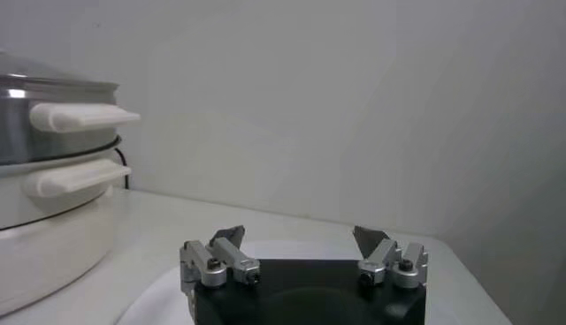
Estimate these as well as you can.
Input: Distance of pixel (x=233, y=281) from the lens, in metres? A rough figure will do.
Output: I'd estimate 0.15 metres.
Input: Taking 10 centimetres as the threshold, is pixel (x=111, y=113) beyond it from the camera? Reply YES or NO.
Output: YES
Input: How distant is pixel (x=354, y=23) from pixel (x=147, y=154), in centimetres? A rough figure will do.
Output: 47 centimetres or so.
